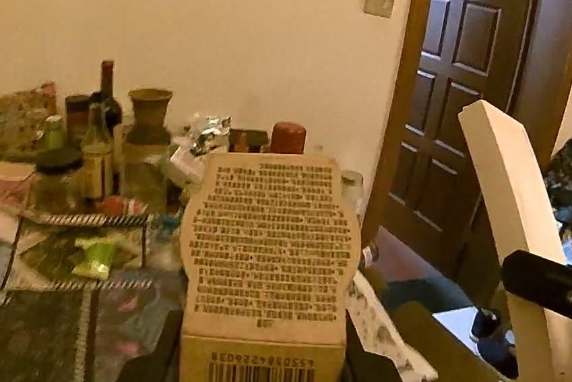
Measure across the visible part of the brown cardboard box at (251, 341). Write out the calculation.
Real size ≈ 4.1 cm
Opposite edges: (180, 336), (344, 349)
Size in the image = √((344 - 180)² + (349 - 336)²) = 165 px
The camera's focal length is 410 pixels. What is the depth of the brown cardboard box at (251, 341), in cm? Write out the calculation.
Distance from the camera = focal length × real size / size in the image = 410 × 4.1 / 165 = 10.2 cm
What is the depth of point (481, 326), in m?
1.559
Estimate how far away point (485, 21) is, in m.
1.518
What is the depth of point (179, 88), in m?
0.969
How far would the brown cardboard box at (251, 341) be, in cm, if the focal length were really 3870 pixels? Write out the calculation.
Distance from the camera = focal length × real size / size in the image = 3870 × 4.1 / 165 = 96.2 cm
